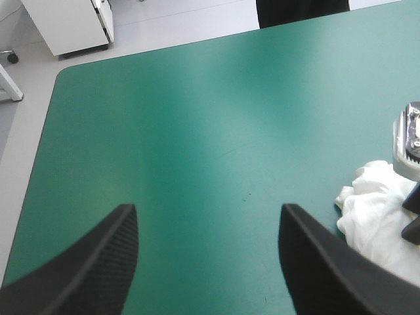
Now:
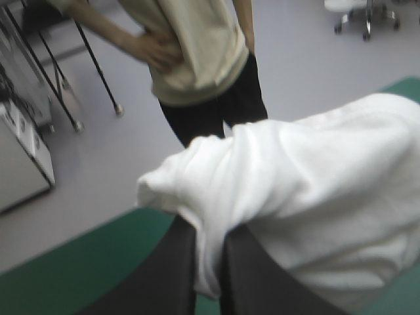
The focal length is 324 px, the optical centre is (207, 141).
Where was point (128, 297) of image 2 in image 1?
on the gripper
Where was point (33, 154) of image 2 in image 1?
[98, 6]
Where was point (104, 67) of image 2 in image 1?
out of view
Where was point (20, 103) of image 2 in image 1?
out of view
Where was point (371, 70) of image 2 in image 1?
out of view
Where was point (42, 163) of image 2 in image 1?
[105, 17]
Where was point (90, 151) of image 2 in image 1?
[150, 19]
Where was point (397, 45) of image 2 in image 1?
out of view
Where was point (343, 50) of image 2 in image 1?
out of view
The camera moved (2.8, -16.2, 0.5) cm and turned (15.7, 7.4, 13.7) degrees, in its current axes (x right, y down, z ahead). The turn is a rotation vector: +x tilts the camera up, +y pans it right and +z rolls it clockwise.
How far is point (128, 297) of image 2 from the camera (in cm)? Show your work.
Match in image 1: it moves with the camera, so can't triangulate
Depth by eye ≈ 6.3 cm
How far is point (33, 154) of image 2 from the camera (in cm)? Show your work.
Match in image 1: (98, 6)
Lens distortion: small
Corrected for the turn = (98, 6) rotated by (-15.7, -7.4, -13.7) degrees = (39, 130)
Parallax in y = 130 − 154 = -24 px
Pixels from centre = 130 − 141 = -11 px
Depth = (focal length × move down − pixels from centre × move ahead) / parallax = (324 × (-16.2) − (-11) × 0.5) / (-24) = (-5248.8 − (-5.5)) / (-24) = -5243.3 / (-24) = 218.5 cm
